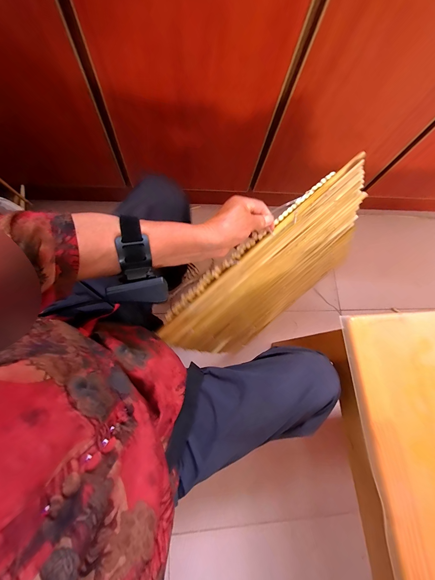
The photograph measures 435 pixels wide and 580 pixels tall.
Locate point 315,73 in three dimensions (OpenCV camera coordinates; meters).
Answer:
(0.189, -0.416, 0.470)

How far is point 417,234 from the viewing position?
1.09 meters

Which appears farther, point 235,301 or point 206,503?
point 206,503

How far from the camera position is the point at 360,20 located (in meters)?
0.39

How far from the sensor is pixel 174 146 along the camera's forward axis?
0.61 metres

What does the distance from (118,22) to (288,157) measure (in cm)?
46.1

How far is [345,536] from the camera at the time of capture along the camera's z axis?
0.66 m

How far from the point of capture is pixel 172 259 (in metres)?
0.31

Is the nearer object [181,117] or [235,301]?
[235,301]

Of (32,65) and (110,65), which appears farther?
(32,65)

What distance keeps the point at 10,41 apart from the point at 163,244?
634mm

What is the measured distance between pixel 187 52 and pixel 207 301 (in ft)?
1.45

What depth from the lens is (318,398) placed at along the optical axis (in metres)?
0.38

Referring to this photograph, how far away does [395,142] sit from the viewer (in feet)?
2.07

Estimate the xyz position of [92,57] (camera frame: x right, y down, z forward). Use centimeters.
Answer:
(-21.4, -39.7, 41.6)

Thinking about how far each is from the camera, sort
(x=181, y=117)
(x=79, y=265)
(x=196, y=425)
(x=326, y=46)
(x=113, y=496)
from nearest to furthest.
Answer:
(x=113, y=496) → (x=79, y=265) → (x=196, y=425) → (x=326, y=46) → (x=181, y=117)

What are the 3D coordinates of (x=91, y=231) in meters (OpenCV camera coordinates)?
(-0.134, -0.062, 0.258)

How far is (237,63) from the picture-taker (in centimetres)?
46.2

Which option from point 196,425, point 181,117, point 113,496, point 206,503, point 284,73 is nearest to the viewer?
point 113,496

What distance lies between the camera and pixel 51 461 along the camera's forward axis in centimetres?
15.5

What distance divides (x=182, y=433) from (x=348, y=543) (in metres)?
0.65

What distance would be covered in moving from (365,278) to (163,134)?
1182 mm

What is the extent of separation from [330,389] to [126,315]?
0.36 meters
